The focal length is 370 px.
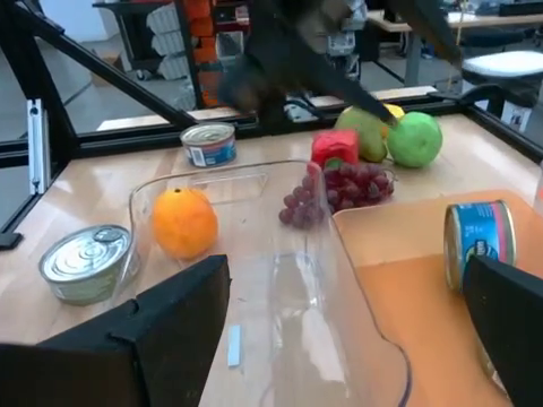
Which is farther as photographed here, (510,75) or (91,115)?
(91,115)

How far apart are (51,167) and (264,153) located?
33.3cm

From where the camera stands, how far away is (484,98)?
65.7cm

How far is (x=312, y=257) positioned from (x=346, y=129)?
21.8 centimetres

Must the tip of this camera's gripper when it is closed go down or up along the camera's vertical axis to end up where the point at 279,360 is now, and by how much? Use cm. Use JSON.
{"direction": "down", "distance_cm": 10.6}

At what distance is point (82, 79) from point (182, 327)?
14.193 ft

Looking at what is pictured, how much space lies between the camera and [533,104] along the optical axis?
180.1cm

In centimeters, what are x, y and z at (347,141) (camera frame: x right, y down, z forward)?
(10.0, -8.1, 47.1)

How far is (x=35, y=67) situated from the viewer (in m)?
0.575

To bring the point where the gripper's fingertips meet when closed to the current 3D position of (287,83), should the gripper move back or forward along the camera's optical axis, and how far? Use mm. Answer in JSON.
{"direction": "forward", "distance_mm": 112}

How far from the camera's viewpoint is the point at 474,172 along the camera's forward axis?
487 millimetres

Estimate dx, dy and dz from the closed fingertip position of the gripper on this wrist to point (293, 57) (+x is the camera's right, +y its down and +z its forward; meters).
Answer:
(-0.009, -0.103, 0.102)

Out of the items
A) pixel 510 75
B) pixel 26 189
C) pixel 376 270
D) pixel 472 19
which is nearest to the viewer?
pixel 376 270

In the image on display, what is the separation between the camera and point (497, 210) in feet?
0.923

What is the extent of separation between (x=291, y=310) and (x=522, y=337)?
268 mm

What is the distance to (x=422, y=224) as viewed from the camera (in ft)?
1.129

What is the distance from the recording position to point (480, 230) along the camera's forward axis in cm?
27.5

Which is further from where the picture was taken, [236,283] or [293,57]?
[236,283]

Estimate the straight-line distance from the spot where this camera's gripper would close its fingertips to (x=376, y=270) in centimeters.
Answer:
26.8

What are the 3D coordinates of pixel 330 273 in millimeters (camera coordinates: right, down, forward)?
(59, 68, 354)

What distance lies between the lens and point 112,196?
53.8cm

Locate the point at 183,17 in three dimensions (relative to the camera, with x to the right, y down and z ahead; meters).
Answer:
(-0.528, -1.136, 2.294)

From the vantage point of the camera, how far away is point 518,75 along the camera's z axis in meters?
1.675

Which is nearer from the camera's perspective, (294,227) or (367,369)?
(367,369)

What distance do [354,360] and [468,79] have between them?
199.3cm

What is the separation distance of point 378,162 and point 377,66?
11.090 feet

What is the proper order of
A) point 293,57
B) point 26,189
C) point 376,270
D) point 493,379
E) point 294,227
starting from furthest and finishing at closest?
point 26,189 > point 294,227 > point 376,270 > point 493,379 > point 293,57
